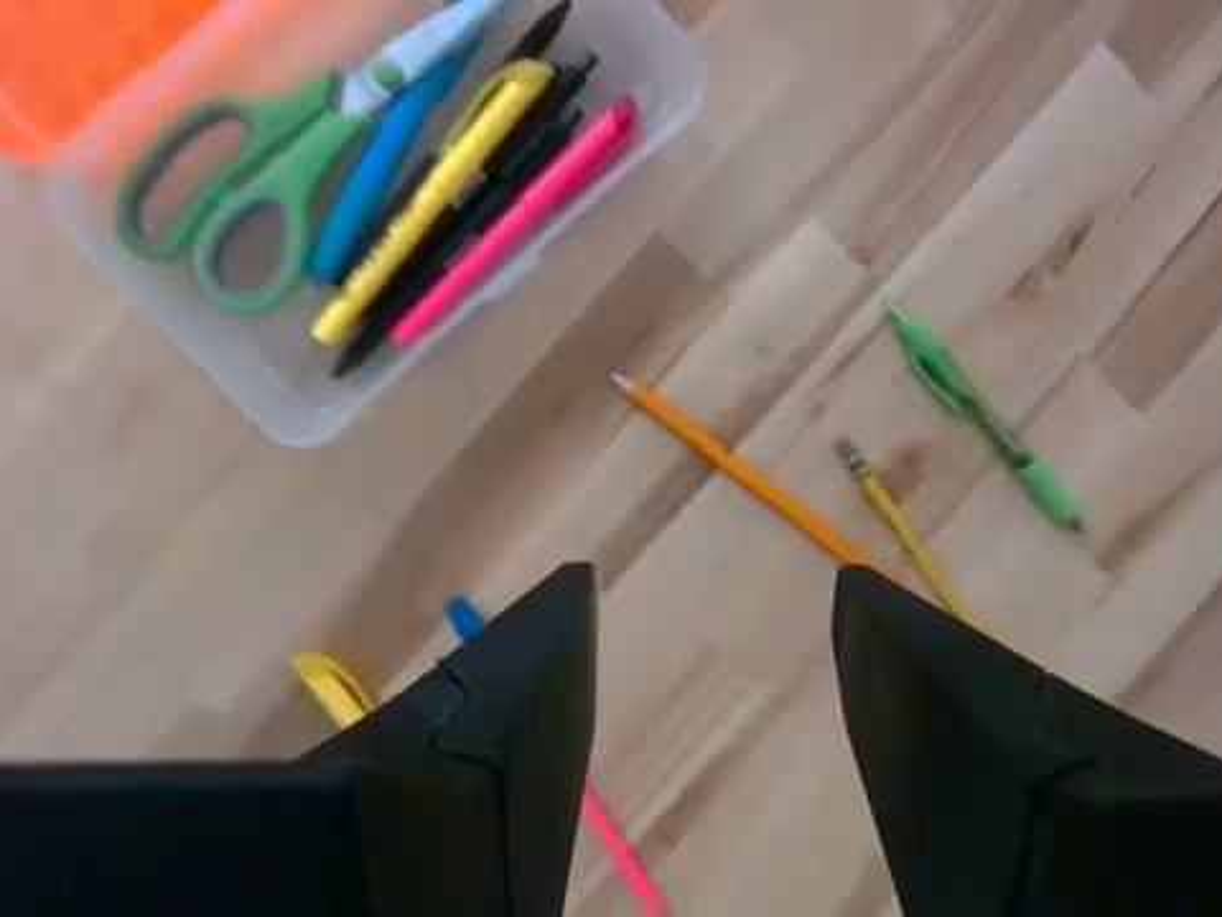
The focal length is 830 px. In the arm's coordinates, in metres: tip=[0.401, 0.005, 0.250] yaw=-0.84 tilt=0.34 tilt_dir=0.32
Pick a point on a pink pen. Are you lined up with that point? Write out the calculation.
Pink pen: at (591, 151)
Going straight down, the gripper lands at: (600, 487)
Error right in the picture ≈ -0.004 m
Error up in the picture ≈ 0.134 m
Picture right, in the arm's axes = (cos(yaw), sin(yaw)) = (cos(-0.84), sin(-0.84)) = (0.667, -0.745)
Picture up, in the arm's axes = (-sin(yaw), cos(yaw)) = (0.745, 0.667)
Move = error right × picture right + error up × picture up = -0.004 × (0.667, -0.745) + 0.134 × (0.745, 0.667) = (0.097, 0.092) m
Target = tip + move = (0.401, 0.005) + (0.097, 0.092) = (0.498, 0.097) m
Length of the move = √(0.097² + 0.092²) = 0.134 m
Lined up (within 0.02 m)? 0.134 ≥ 0.02, so no
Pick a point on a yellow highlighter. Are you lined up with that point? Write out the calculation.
Yellow highlighter: at (512, 87)
Going straight down, the gripper lands at: (600, 487)
Error right in the picture ≈ -0.034 m
Error up in the picture ≈ 0.154 m
Picture right, in the arm's axes = (cos(yaw), sin(yaw)) = (cos(-0.84), sin(-0.84)) = (0.667, -0.745)
Picture up, in the arm's axes = (-sin(yaw), cos(yaw)) = (0.745, 0.667)
Move = error right × picture right + error up × picture up = -0.034 × (0.667, -0.745) + 0.154 × (0.745, 0.667) = (0.092, 0.128) m
Target = tip + move = (0.401, 0.005) + (0.092, 0.128) = (0.493, 0.133) m
Length of the move = √(0.092² + 0.128²) = 0.158 m
Lined up (within 0.02 m)? 0.158 ≥ 0.02, so no
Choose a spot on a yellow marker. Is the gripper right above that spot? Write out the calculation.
Yellow marker: at (322, 673)
Going straight down, the gripper lands at: (600, 487)
Error right in the picture ≈ -0.116 m
Error up in the picture ≈ -0.076 m
Picture right, in the arm's axes = (cos(yaw), sin(yaw)) = (cos(-0.84), sin(-0.84)) = (0.667, -0.745)
Picture up, in the arm's axes = (-sin(yaw), cos(yaw)) = (0.745, 0.667)
Move = error right × picture right + error up × picture up = -0.116 × (0.667, -0.745) + (-0.076) × (0.745, 0.667) = (-0.134, 0.036) m
Target = tip + move = (0.401, 0.005) + (-0.134, 0.036) = (0.267, 0.041) m
Length of the move = √((-0.134)² + 0.036²) = 0.139 m
Lined up (within 0.02 m)? 0.139 ≥ 0.02, so no
